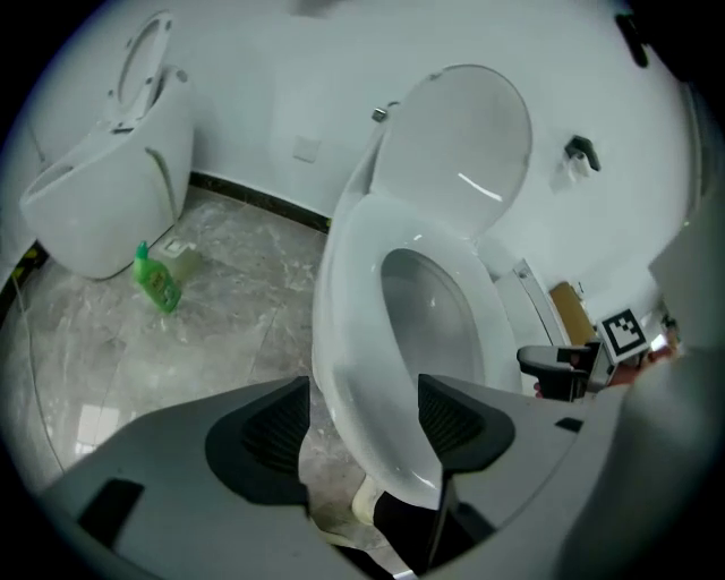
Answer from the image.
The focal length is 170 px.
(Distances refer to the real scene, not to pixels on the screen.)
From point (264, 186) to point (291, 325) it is 26.0 in.
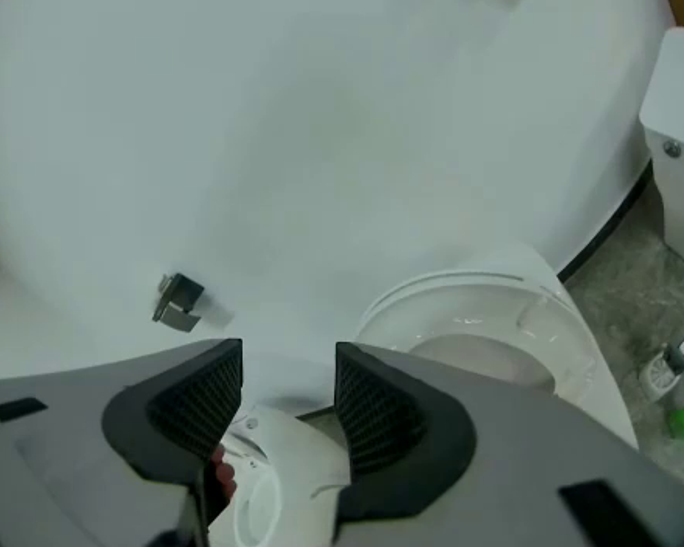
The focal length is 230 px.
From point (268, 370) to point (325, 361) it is 10.9 in.
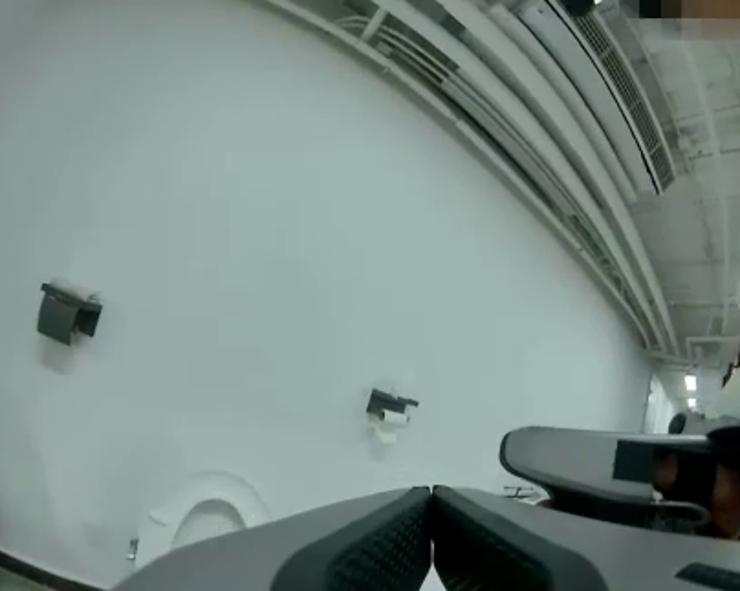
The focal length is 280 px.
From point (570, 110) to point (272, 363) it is 68.3 in.
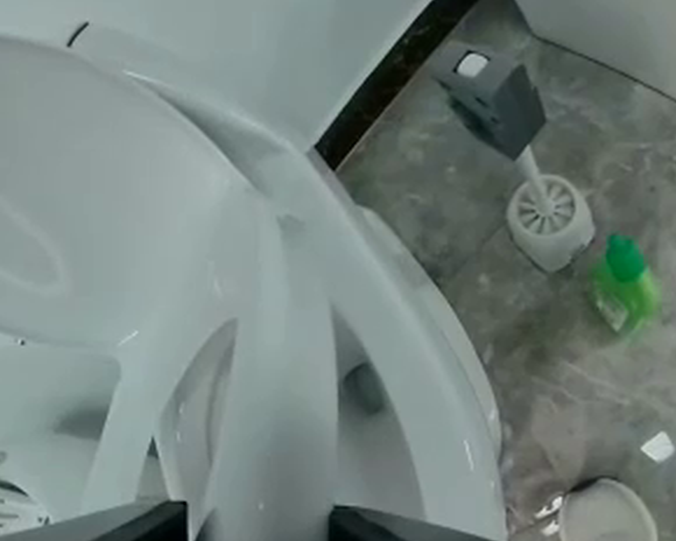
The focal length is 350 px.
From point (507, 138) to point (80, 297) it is 18.3 in.
